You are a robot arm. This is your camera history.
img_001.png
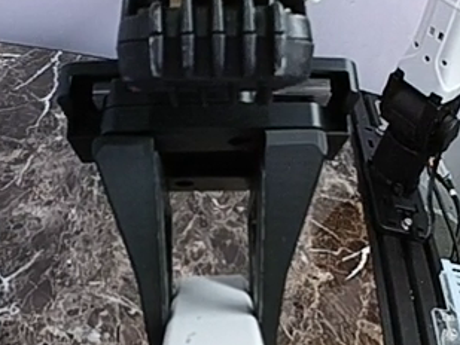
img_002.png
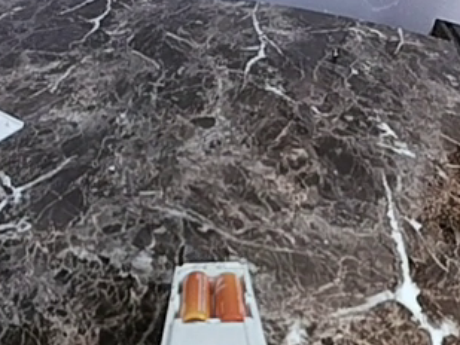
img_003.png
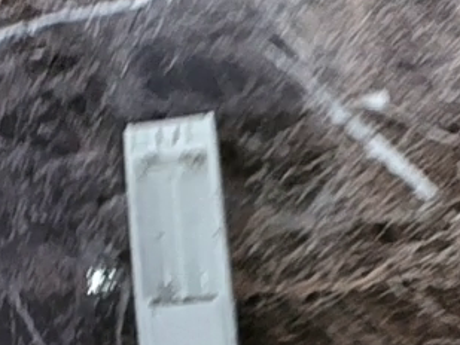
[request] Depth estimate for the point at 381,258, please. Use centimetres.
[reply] 17.2 cm
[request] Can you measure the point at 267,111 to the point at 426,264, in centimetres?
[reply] 8.0 cm
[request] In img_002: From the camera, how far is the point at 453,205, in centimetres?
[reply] 30.3 cm
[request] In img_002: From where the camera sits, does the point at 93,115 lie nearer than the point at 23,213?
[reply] No
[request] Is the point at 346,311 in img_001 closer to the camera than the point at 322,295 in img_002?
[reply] No
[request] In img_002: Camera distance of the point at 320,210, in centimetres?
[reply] 28.6 cm
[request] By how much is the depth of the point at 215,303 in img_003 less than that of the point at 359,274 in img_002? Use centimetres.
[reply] 10.1 cm
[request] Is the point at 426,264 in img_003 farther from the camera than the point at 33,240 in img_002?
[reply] No
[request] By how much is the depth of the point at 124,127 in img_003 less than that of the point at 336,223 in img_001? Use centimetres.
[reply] 33.8 cm
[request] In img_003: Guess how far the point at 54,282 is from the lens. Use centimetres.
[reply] 17.6 cm
